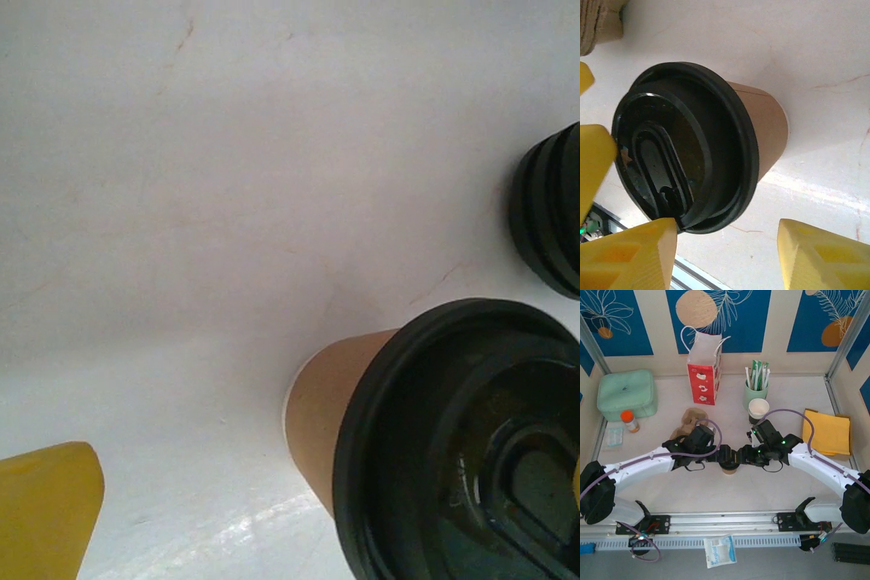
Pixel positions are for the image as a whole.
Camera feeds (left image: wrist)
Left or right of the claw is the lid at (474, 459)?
right
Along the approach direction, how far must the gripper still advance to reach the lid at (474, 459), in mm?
8
